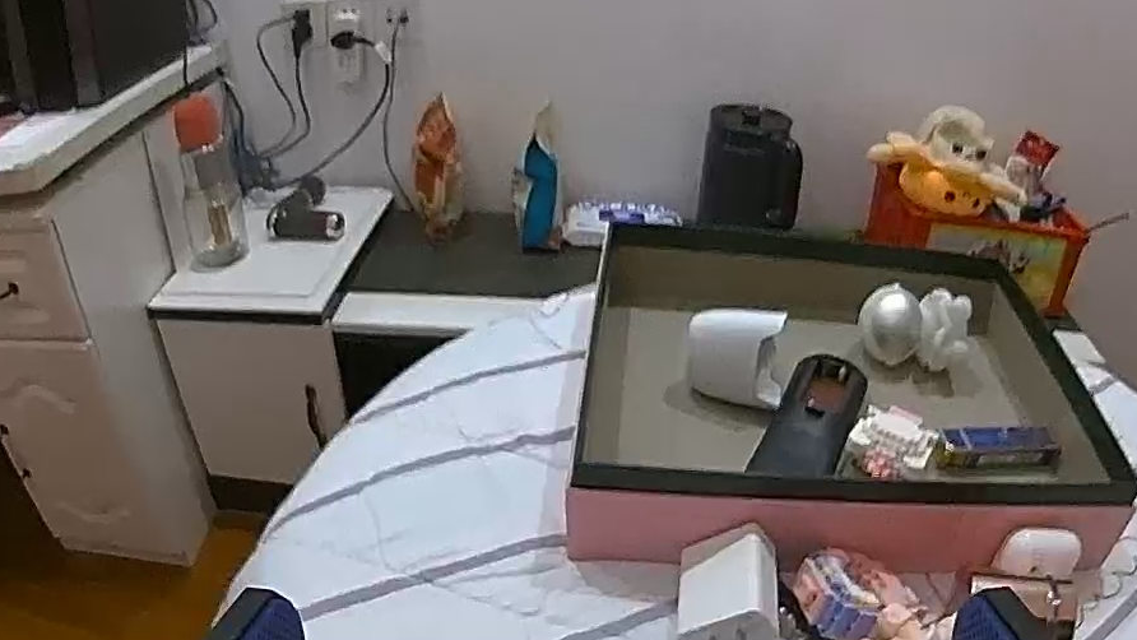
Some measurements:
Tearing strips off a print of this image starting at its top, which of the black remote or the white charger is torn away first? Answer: The black remote.
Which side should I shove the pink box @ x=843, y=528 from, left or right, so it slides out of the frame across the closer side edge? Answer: Left.
